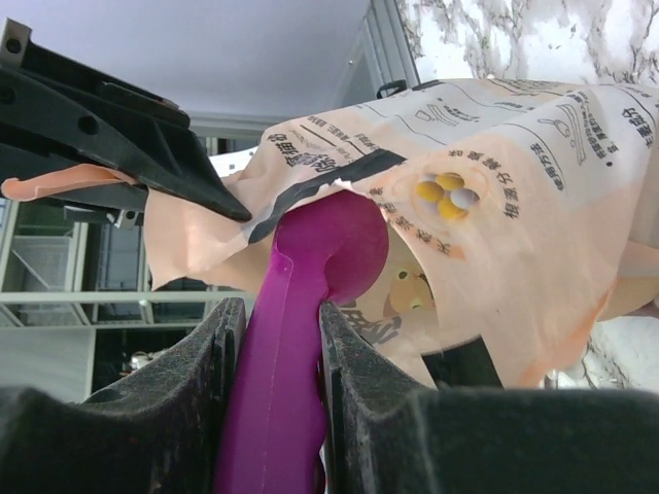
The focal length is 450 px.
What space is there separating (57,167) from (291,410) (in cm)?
16.7

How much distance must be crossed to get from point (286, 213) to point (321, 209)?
15 mm

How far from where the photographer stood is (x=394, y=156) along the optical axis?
0.616ft

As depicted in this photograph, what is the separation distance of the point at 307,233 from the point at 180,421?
0.113m

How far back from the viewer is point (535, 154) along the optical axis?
0.530ft

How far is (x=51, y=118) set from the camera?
18.5 centimetres

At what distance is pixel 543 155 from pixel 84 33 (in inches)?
25.90

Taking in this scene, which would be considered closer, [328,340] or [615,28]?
[328,340]

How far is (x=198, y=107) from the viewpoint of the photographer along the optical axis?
2.476 ft

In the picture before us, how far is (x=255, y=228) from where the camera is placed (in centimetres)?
17.7

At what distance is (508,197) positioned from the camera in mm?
152

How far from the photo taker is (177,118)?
0.240 m

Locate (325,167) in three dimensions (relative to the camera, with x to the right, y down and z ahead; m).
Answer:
(-0.002, -0.035, 0.197)

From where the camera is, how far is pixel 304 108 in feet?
2.617

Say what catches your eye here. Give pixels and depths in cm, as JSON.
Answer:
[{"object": "magenta scoop", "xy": [302, 340], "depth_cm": 11.6}, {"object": "bag", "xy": [518, 206], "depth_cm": 15.2}]

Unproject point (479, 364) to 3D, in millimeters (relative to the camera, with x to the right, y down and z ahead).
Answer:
(43, 34, 133)

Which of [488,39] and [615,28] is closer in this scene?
[615,28]

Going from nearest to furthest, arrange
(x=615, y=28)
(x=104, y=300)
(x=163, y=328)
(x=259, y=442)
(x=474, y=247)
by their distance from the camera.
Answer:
(x=259, y=442), (x=474, y=247), (x=615, y=28), (x=104, y=300), (x=163, y=328)
